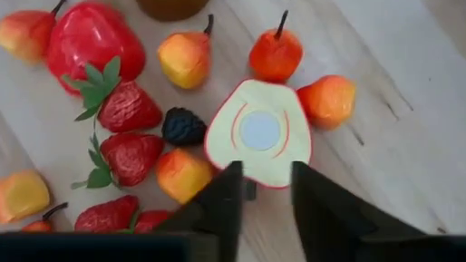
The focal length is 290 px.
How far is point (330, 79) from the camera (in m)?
0.157
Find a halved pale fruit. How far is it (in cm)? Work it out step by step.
Pixel: (258, 131)
Edge pixels: (217, 113), (311, 149)
Size in pixels = √((311 − 217)² + (149 − 113)²) = 101 px
Physical size ≈ 5.3 cm
Depth = focal length × physical size ÷ size in pixels = 290 × 5.3 ÷ 101 = 15.2 cm
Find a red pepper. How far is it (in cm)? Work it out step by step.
Pixel: (92, 36)
Edge pixels: (55, 77), (127, 25)
Size in pixels = √((127 − 55)² + (77 − 25)²) = 89 px
Physical size ≈ 5.2 cm
Depth = focal length × physical size ÷ size in pixels = 290 × 5.2 ÷ 89 = 16.9 cm
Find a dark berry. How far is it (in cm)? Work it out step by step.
Pixel: (183, 130)
Edge pixels: (184, 108), (184, 145)
Size in pixels = 145 − 108 = 37 px
Physical size ≈ 2.2 cm
Depth = focal length × physical size ÷ size in pixels = 290 × 2.2 ÷ 37 = 17.2 cm
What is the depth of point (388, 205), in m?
0.176
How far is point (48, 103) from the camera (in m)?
0.192
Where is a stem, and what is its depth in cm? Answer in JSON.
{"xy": [280, 29], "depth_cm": 14.4}
